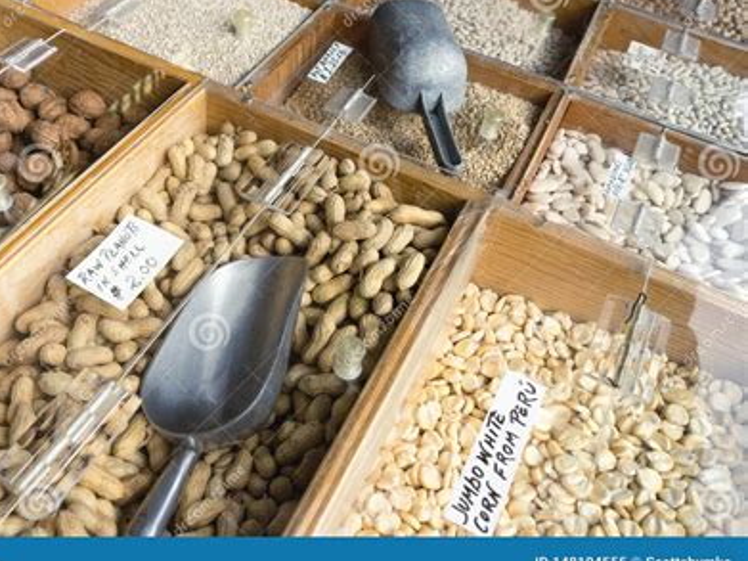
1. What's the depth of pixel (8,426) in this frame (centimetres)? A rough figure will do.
62 cm
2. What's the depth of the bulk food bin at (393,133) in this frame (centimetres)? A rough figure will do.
84 cm
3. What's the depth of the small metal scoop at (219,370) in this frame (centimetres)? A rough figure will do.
66 cm
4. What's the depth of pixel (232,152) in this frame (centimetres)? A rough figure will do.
77 cm
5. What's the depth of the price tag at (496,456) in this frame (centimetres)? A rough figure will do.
64 cm
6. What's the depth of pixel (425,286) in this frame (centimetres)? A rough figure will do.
66 cm
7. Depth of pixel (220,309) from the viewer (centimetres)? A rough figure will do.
68 cm
